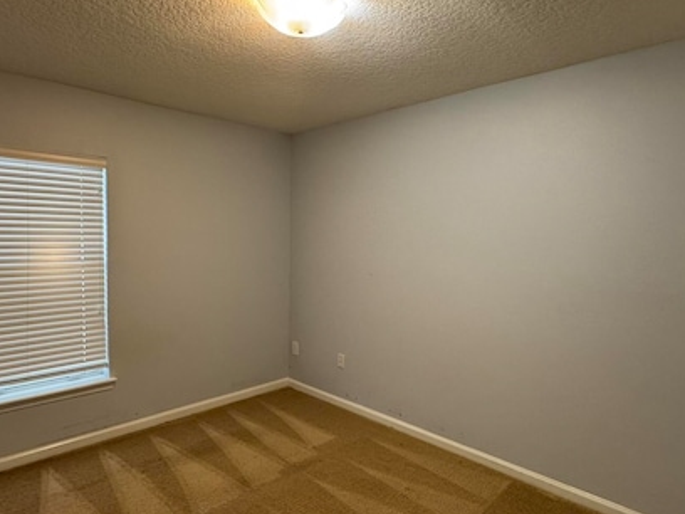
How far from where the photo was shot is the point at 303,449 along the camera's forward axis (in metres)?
2.79

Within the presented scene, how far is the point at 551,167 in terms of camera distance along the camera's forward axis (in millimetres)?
2392

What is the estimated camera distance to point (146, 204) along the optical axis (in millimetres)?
2998

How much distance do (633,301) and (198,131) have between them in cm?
307

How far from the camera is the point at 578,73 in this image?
7.53 feet

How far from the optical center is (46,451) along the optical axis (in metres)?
2.59

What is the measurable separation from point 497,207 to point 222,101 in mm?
2014

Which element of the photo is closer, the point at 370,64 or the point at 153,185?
the point at 370,64

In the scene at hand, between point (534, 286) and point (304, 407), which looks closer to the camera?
point (534, 286)

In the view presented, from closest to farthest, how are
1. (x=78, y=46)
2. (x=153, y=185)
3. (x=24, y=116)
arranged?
(x=78, y=46)
(x=24, y=116)
(x=153, y=185)

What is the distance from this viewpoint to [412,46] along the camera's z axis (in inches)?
82.9

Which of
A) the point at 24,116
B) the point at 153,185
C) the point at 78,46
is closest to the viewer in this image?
the point at 78,46

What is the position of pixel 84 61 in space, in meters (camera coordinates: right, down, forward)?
(-1.42, -1.07, 2.25)

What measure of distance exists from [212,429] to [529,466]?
214 centimetres

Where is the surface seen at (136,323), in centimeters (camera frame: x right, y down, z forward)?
(-150, 48, 299)

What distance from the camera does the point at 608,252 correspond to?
2212 mm

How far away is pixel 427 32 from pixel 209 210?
2.13 m

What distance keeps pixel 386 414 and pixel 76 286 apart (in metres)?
2.38

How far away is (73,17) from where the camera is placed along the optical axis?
1.81 meters

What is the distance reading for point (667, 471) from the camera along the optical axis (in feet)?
6.75

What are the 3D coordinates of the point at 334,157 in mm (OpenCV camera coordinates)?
(-75, -840, 3523)

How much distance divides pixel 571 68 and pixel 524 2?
0.78 meters

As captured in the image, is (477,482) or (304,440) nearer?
(477,482)
